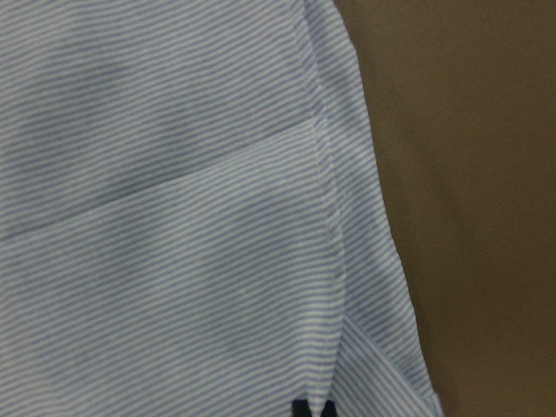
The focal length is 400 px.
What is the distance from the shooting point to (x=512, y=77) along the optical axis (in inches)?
6.31

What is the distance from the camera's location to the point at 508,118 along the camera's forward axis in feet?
0.53

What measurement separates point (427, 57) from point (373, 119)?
3.3 cm

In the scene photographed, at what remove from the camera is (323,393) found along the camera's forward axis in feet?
0.50

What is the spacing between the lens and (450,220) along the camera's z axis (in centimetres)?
16.1

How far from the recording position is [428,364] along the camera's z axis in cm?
16.0

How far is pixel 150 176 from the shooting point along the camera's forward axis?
15.9 centimetres

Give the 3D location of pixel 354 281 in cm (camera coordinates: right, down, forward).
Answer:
(3.0, 3.0, 16.0)

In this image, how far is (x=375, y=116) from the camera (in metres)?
0.16

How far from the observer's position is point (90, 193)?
0.16 metres

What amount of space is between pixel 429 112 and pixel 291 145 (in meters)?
0.06

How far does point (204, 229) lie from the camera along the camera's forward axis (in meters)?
0.16

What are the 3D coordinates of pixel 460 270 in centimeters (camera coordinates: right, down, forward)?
(7.2, 2.5, 16.0)

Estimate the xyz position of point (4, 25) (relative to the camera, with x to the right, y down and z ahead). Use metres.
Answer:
(-0.106, -0.070, 0.154)

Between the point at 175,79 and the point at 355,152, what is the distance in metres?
0.08

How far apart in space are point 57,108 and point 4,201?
0.132ft

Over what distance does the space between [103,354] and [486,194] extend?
6.34 inches

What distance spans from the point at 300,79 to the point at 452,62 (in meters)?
0.06
